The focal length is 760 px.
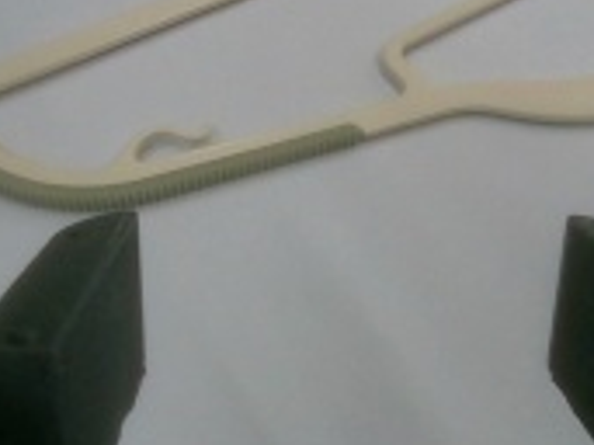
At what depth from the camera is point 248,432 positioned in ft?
0.611

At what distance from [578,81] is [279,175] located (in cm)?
10.4

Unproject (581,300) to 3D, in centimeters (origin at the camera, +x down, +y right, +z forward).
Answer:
(1.0, 3.5, 9.4)

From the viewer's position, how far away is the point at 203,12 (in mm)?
259

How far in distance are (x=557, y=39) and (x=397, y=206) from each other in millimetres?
90

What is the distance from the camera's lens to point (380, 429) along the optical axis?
0.188 metres

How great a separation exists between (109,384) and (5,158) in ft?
0.518

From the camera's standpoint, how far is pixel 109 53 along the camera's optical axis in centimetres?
24.9

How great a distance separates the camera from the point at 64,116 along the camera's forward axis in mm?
235

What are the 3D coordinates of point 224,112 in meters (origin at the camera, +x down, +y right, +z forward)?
(-0.034, -0.023, 0.237)

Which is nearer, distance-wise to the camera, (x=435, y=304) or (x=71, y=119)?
(x=435, y=304)

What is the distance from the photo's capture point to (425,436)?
7.38 inches

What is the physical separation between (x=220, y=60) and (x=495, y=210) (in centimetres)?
10.0

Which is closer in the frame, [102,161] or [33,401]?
[33,401]

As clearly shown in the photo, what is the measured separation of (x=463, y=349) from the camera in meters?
0.199

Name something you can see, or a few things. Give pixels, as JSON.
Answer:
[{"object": "flat hanger", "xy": [449, 102]}]

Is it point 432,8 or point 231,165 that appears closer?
point 231,165

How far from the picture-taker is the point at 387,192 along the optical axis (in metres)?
0.224
